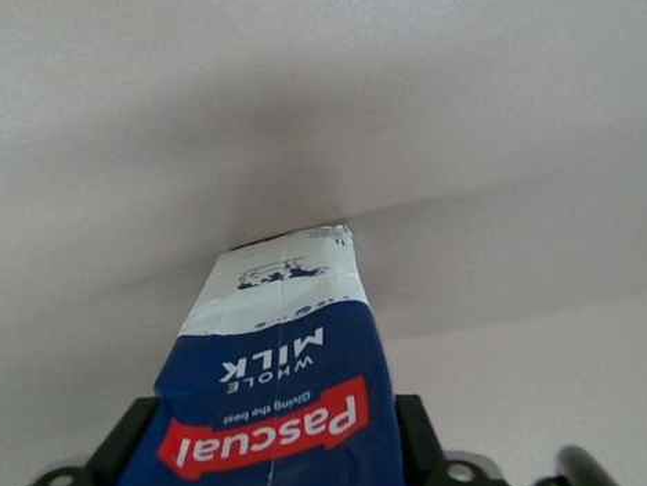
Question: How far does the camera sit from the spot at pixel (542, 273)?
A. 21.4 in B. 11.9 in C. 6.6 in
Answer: B

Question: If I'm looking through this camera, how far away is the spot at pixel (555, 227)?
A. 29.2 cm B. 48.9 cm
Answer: A

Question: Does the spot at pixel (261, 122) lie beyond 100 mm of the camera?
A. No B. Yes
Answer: B

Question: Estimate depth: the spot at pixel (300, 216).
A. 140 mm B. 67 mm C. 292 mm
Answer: C

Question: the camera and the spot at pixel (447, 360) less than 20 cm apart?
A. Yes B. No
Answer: B

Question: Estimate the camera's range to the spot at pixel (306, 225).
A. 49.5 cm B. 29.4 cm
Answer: B

